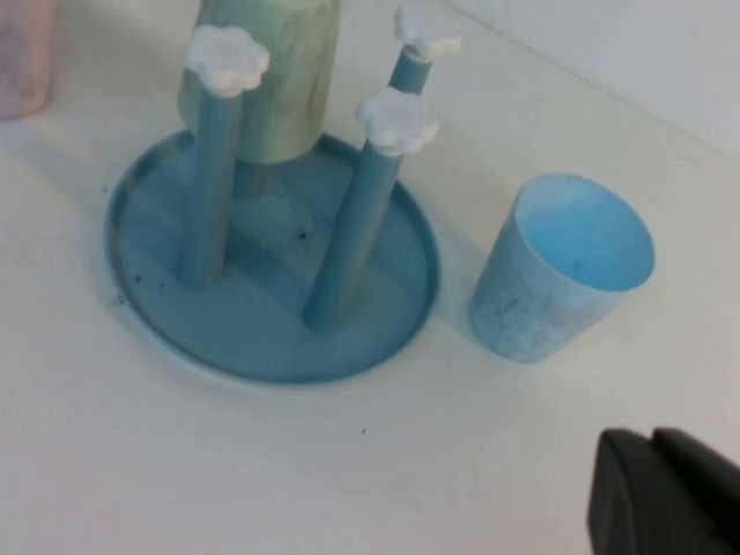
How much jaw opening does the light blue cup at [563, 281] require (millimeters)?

About 69 millimeters

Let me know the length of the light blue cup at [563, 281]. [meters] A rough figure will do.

About 0.11 meters

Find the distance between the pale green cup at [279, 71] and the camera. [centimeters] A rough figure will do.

About 32 centimeters

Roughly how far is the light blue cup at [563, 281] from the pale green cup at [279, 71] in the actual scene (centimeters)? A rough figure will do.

About 16 centimeters

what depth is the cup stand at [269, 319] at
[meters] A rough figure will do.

About 0.37 meters

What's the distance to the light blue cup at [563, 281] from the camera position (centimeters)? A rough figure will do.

About 33 centimeters

